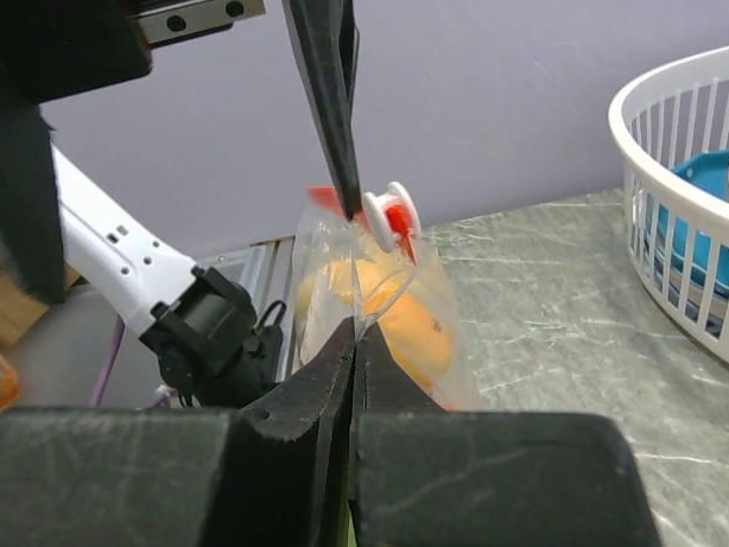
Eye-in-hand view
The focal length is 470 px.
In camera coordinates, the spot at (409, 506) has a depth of 30 mm.
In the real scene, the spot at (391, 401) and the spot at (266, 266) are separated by 601 mm, point to point.
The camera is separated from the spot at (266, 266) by 665 mm.
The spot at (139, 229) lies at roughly 379 mm from the camera.
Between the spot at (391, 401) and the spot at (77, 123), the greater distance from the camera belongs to the spot at (77, 123).
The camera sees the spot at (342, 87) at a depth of 117 mm.
